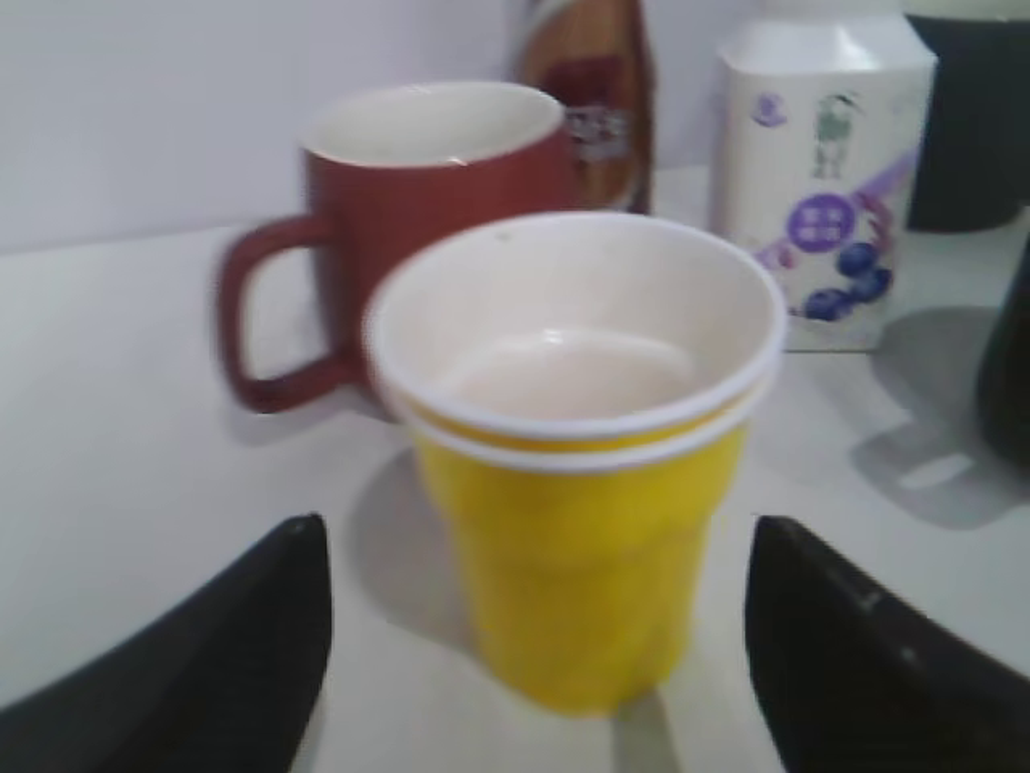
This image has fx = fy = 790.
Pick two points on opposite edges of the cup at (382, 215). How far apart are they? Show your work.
True size: about 12.2 cm
Opposite edges: (219, 354), (532, 89)
Size in pixels = sqrt((532 - 219)^2 + (354 - 89)^2) = 410 px
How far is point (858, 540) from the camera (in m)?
0.20
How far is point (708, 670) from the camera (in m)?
0.17
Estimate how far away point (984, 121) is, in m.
0.30
